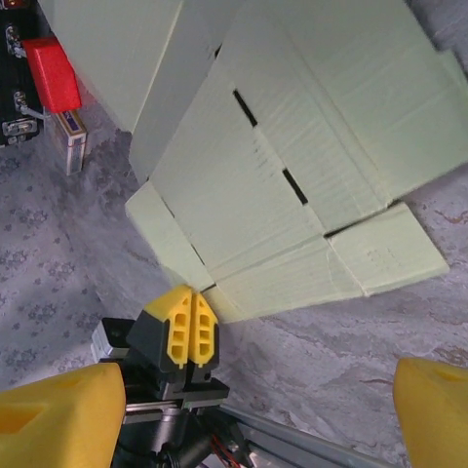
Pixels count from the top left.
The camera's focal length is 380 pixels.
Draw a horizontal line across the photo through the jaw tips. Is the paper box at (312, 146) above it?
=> yes
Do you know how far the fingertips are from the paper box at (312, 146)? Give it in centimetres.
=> 10.3
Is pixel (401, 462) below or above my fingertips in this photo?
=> below
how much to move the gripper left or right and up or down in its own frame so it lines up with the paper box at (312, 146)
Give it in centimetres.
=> right: 2.4; up: 3.6
